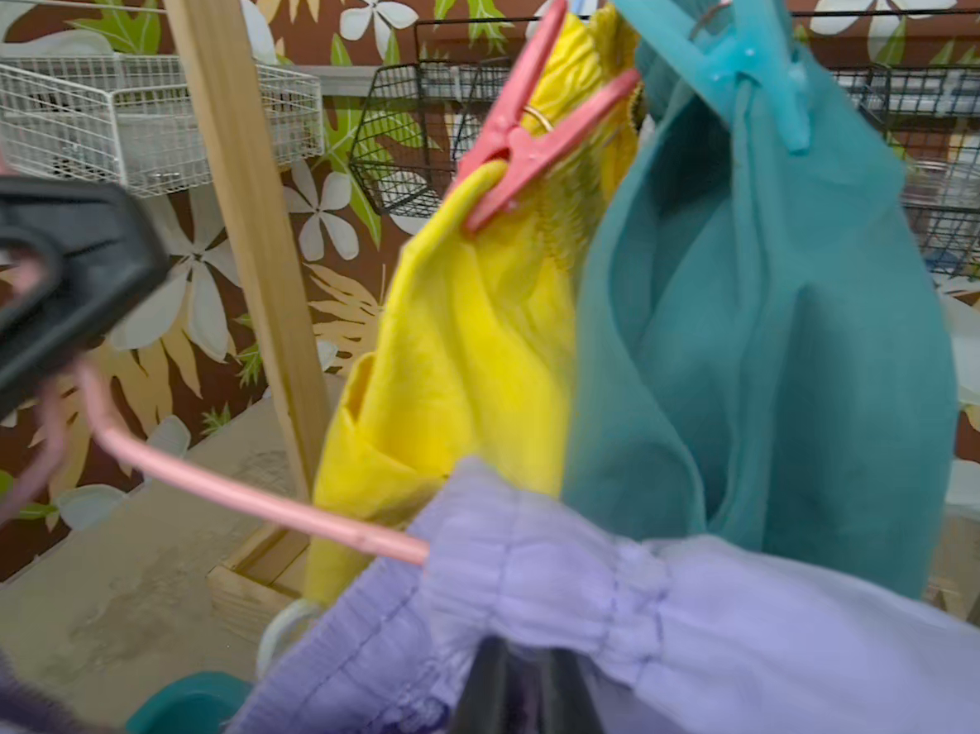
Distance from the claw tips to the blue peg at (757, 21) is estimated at 120 mm.
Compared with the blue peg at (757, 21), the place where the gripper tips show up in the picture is lower.
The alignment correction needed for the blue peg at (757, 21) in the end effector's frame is 45 mm right and 93 mm up.
